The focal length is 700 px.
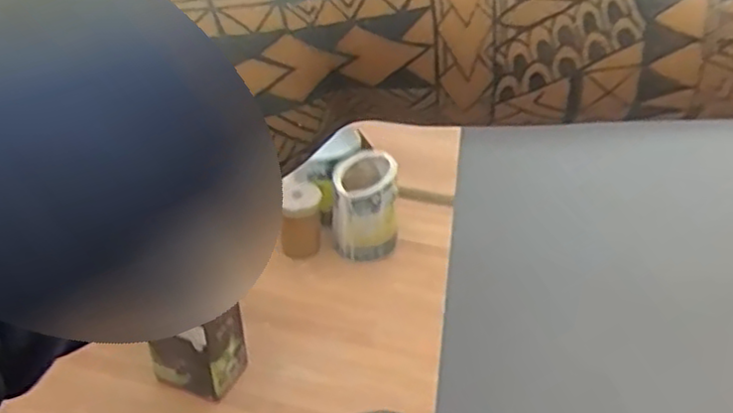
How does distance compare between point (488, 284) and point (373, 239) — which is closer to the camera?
point (488, 284)

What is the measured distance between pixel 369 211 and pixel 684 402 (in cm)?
115.2

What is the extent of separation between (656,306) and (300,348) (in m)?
1.116

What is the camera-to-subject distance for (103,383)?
1327 mm

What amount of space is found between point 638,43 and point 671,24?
13 millimetres

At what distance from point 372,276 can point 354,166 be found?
0.259 meters

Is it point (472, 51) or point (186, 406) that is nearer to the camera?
point (472, 51)

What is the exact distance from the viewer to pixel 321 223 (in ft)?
5.664

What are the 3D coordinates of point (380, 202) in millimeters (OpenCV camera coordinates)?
(31, -10, 1563)

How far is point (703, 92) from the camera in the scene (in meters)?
0.269

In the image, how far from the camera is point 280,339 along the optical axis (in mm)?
1469

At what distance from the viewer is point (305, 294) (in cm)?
154.9

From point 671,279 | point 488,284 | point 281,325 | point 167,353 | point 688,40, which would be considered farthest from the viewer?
point 281,325

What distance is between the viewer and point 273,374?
4.570 ft

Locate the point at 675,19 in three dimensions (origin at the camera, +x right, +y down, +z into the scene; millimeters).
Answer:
(113, -68, 255)

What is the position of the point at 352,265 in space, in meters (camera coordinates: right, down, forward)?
(-0.032, 0.137, 1.620)

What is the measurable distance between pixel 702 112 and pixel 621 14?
0.189 feet

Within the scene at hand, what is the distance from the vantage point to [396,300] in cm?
158.3

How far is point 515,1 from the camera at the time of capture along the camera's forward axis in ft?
0.844

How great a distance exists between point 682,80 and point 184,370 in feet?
3.783

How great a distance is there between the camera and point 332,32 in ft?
0.865

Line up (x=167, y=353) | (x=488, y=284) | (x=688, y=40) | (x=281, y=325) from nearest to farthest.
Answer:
(x=688, y=40) → (x=488, y=284) → (x=167, y=353) → (x=281, y=325)
